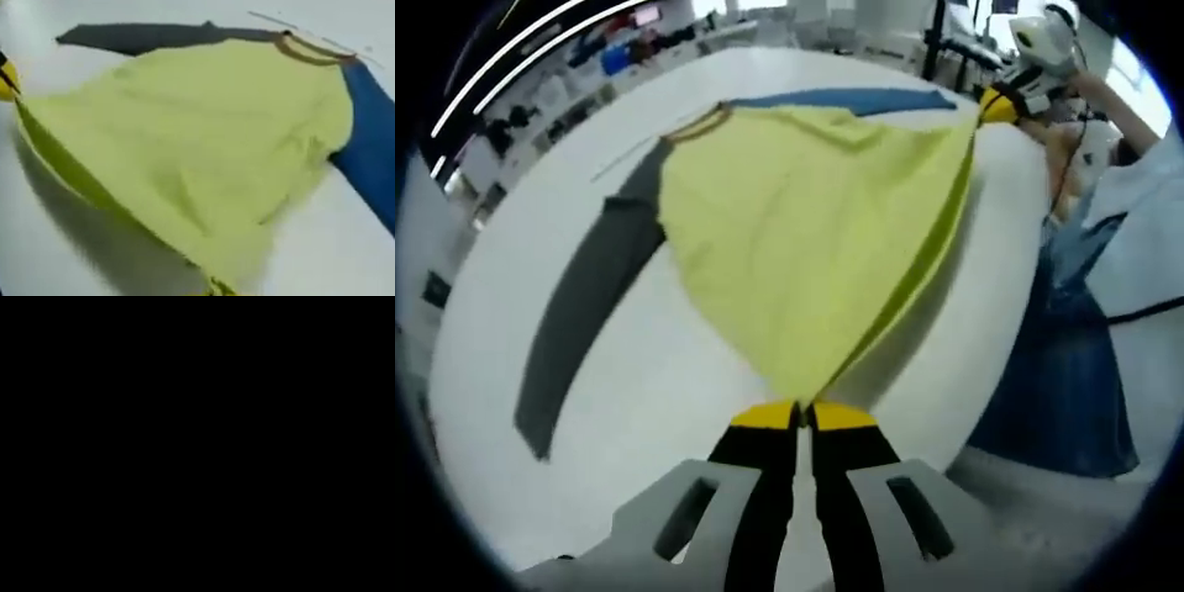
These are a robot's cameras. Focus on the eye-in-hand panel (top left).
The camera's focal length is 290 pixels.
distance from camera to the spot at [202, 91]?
Roughly 34.2 centimetres.
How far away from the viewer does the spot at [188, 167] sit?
Estimated at 24.7 centimetres.
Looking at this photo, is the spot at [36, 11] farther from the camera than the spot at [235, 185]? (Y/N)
Y
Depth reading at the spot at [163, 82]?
It's about 35.6 centimetres away.
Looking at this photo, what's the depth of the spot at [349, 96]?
The depth is 32.0 centimetres.
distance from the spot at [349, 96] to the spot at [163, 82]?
About 23.0 centimetres, straight-line.
